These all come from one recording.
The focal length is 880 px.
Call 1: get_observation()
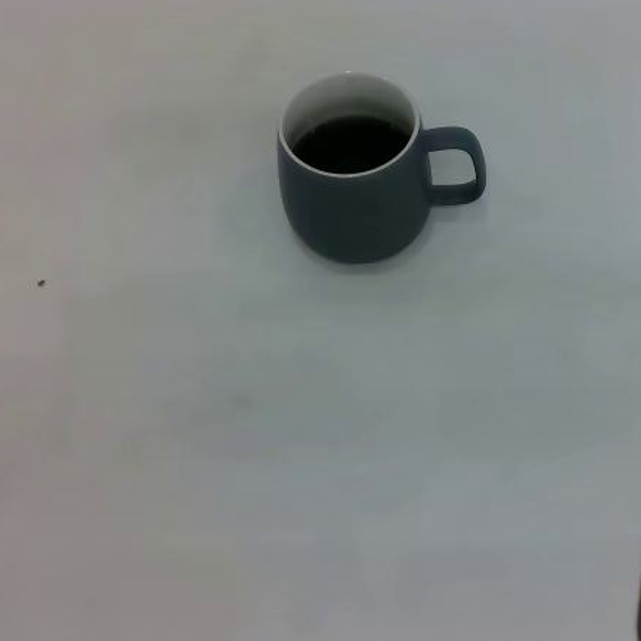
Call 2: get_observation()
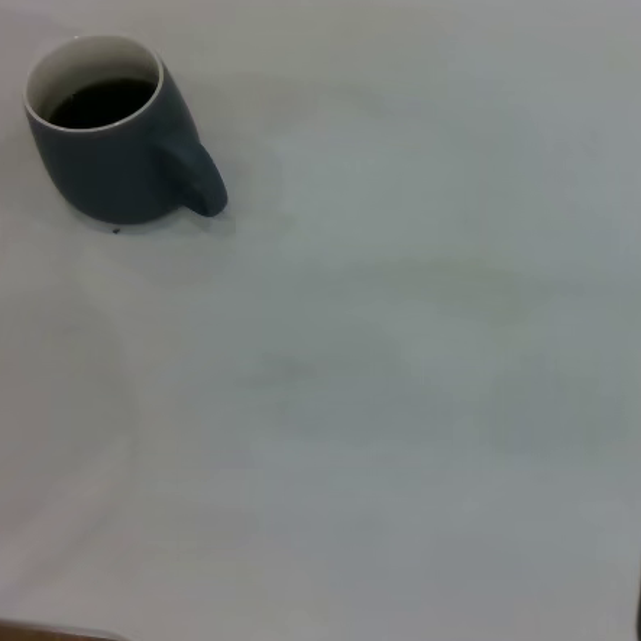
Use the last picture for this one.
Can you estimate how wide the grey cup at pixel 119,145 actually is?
9.6 cm.
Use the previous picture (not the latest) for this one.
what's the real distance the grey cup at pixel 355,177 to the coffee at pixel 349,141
8.4 cm.
